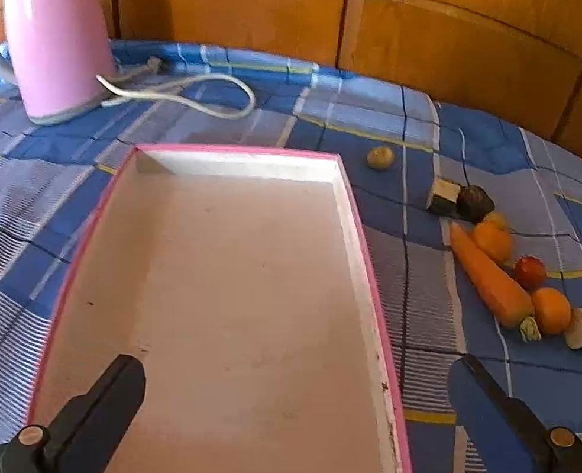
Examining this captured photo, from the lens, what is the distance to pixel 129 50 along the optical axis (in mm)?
500

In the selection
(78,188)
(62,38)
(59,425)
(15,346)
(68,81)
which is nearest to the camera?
(59,425)

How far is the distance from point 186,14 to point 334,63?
0.245 m

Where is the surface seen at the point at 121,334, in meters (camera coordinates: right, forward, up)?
(-0.105, 0.201, -0.059)

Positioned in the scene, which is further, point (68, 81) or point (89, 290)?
point (68, 81)

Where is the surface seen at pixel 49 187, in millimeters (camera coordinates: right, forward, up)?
(-236, 297, 50)

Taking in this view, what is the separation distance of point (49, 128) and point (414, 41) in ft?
1.693

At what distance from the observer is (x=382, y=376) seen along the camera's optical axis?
0.596ft

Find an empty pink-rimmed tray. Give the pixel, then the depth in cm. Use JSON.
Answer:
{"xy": [355, 231], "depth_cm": 25.4}

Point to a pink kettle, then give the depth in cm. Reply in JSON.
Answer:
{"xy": [54, 31], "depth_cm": 31.7}

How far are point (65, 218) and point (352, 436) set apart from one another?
27.8cm

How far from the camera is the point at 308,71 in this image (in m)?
0.504

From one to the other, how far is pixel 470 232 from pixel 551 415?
18.4 centimetres

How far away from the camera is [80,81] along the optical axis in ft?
1.241

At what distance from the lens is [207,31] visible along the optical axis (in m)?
0.490

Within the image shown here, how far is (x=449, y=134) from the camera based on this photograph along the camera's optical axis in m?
0.412

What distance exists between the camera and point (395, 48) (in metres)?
0.467

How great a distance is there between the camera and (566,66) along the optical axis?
40.0cm

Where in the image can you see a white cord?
(193,96)

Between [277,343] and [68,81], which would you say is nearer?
[277,343]

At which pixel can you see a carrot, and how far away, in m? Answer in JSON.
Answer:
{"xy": [488, 279], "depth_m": 0.251}
